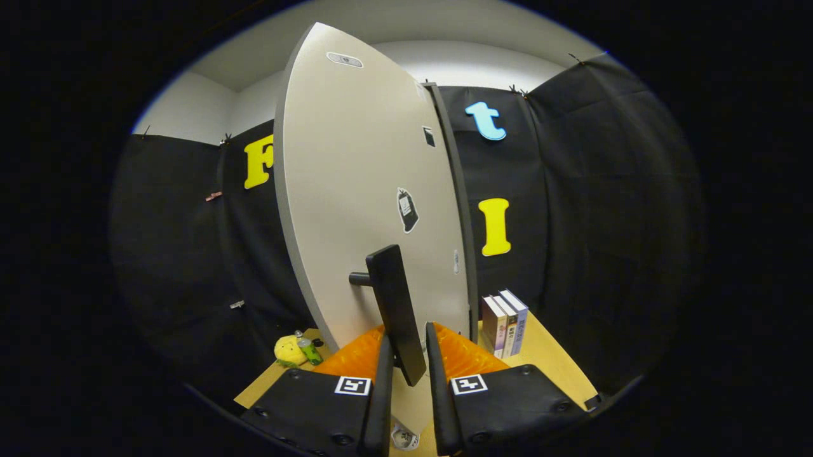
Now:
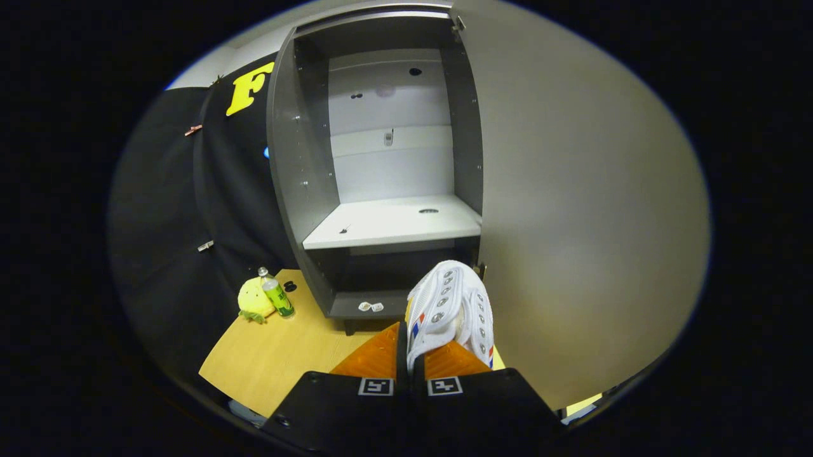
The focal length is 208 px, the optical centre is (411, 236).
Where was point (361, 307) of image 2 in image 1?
hidden
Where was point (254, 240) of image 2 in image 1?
[281, 303]
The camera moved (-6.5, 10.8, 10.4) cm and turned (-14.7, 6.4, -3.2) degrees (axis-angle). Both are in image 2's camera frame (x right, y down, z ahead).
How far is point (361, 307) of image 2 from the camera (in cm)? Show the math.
Same point in image 1: hidden, so can't triangulate
Estimated depth ≈ 41.4 cm
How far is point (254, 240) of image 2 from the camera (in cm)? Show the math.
Same point in image 1: (281, 303)
Lens distortion: too large to triangulate
Estimated depth ≈ 72.8 cm
